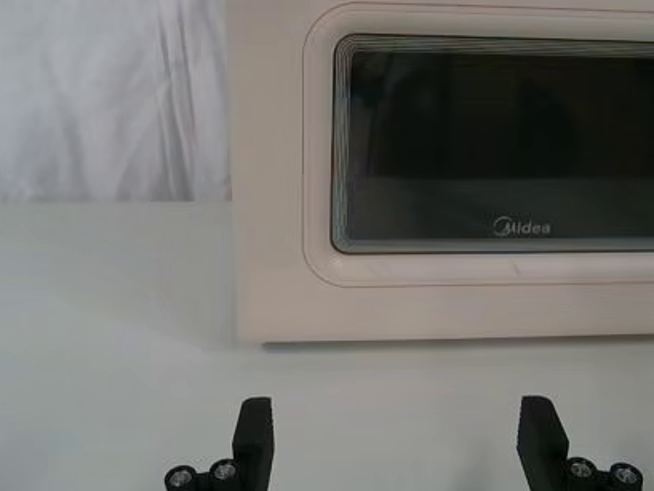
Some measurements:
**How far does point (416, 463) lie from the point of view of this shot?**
approximately 12.9 inches

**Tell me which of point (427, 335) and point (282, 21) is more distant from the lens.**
point (427, 335)

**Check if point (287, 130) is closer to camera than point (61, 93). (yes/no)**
yes

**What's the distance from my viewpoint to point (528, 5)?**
approximately 12.0 inches

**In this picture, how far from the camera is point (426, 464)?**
approximately 12.8 inches

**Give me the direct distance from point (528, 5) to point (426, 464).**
approximately 9.3 inches

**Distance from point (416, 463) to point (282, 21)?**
approximately 9.1 inches

